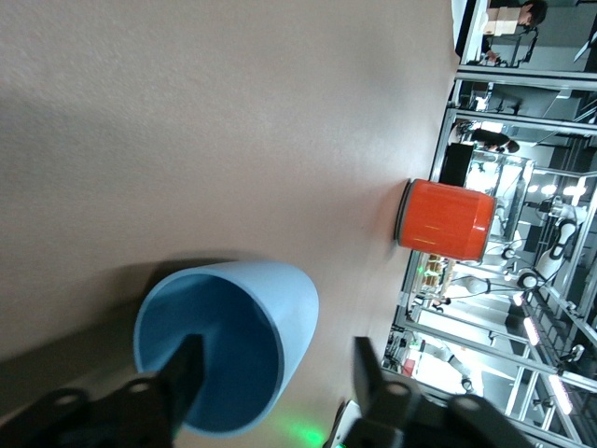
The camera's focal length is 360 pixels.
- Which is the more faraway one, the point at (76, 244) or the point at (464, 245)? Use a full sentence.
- Between the point at (464, 245) and the point at (76, 244), the one that lies farther from the camera is the point at (464, 245).
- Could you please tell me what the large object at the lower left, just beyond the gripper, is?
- A blue cup
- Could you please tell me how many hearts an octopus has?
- Three
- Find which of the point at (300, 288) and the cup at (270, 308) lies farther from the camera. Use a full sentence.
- Between the point at (300, 288) and the cup at (270, 308), the greater distance from the camera belongs to the point at (300, 288).
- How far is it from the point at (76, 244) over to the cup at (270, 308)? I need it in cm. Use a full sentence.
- Going straight from the point at (76, 244) to the cup at (270, 308) covers 8.0 cm.
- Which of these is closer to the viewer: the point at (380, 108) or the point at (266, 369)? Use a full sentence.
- The point at (380, 108) and the point at (266, 369) differ in depth, and the closer of them is the point at (266, 369).
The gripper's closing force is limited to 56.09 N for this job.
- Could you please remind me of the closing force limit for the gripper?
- 56.09 N
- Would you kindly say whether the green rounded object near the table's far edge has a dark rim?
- It's orange-red, not green, with a dark rim.
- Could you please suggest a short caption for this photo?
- Robot gripper near a blue cup
